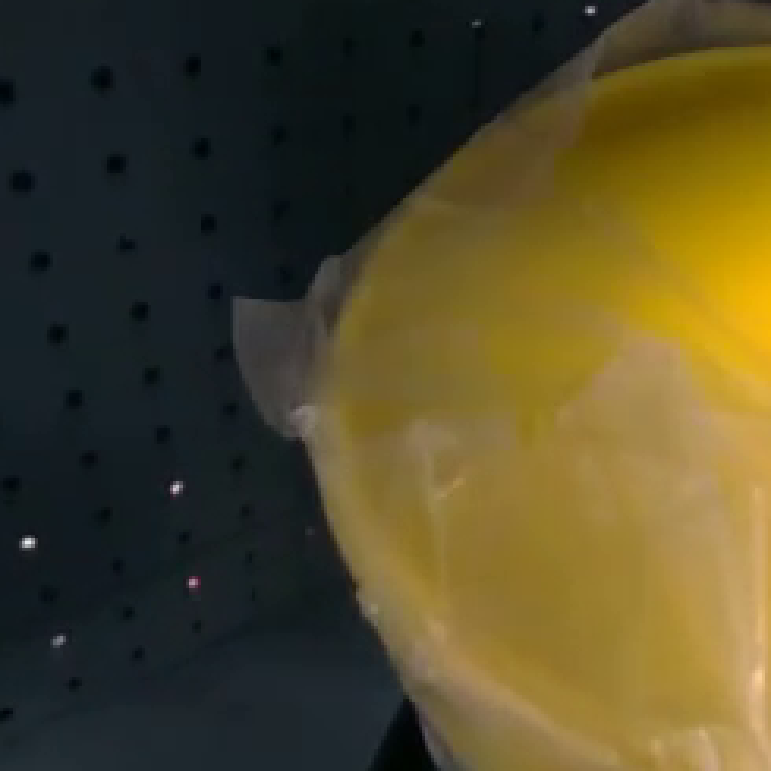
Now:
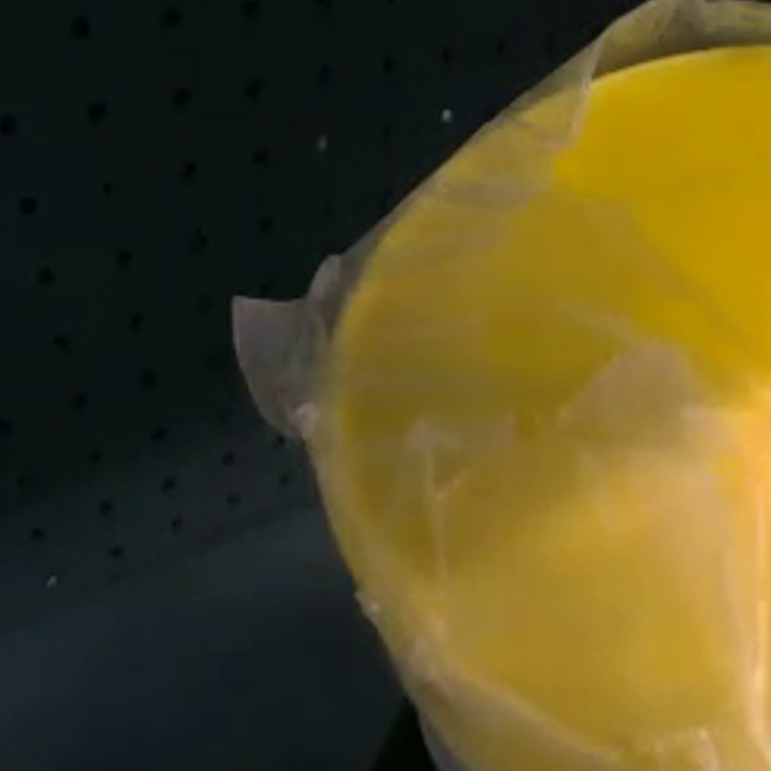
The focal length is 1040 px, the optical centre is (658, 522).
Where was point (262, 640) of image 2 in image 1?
[282, 742]
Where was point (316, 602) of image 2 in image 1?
[335, 701]
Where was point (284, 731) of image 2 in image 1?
out of view
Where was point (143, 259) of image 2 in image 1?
[168, 377]
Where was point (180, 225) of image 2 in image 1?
[206, 342]
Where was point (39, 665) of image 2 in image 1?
out of view
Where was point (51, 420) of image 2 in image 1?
[76, 533]
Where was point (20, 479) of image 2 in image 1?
[44, 591]
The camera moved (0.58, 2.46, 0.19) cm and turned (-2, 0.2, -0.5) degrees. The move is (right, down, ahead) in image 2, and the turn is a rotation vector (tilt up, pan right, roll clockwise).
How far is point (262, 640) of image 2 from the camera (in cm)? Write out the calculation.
Match in image 1: (282, 742)
Lens distortion: small
Without the rotation = (282, 742) rotated by (2, -0.2, 0.5) degrees = (279, 701)
Parallax in y = 701 - 640 = 61 px
Pixels from centre = 701 - 522 = 179 px
Depth = (focal length * move down - pixels from centre * move ahead) / parallax = (1040 * 2.46 - 179 * 0.19) / 61 = (2558.4 - 34.01) / 61 = 2524.39 / 61 = 41.4 cm
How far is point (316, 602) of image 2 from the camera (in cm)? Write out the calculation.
Match in image 1: (335, 701)
Lens distortion: small
Without the rotation = (335, 701) rotated by (2, -0.2, 0.5) degrees = (331, 661)
Parallax in y = 661 - 602 = 59 px
Pixels from centre = 661 - 522 = 139 px
Depth = (focal length * move down - pixels from centre * move ahead) / parallax = (1040 * 2.46 - 139 * 0.19) / 59 = (2558.4 - 26.41) / 59 = 2531.99 / 59 = 42.9 cm
